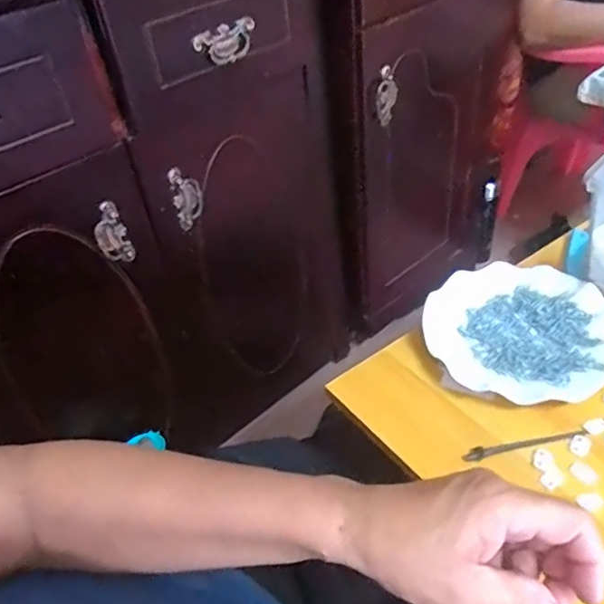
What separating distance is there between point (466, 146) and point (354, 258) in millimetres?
321

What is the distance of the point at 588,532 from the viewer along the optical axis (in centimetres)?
29.6

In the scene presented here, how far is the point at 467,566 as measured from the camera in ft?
0.969

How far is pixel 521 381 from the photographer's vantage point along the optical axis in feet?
1.712

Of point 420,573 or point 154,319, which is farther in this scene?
point 154,319

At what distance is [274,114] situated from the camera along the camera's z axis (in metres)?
0.810

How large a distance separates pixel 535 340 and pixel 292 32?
1.653ft

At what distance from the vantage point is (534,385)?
516mm

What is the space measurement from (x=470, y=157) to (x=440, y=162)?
9.6cm

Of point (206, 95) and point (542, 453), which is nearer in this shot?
point (542, 453)

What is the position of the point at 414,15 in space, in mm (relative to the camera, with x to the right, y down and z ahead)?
(169, -429, 859)

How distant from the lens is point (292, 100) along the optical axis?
82.0cm

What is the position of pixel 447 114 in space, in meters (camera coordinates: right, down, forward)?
(0.268, -0.344, 1.050)

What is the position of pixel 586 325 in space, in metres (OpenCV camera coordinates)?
(0.276, 0.023, 0.555)

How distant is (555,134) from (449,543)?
1327 millimetres

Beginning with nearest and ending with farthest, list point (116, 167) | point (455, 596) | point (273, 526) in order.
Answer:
point (455, 596)
point (273, 526)
point (116, 167)

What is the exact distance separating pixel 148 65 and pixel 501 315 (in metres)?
0.482

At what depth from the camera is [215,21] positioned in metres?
0.680

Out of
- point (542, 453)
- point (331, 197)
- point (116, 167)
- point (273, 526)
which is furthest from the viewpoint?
point (331, 197)

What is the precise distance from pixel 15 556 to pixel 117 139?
48.2cm

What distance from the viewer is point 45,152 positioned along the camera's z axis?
629 mm

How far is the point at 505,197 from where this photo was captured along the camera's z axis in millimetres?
1547

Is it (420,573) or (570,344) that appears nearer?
(420,573)
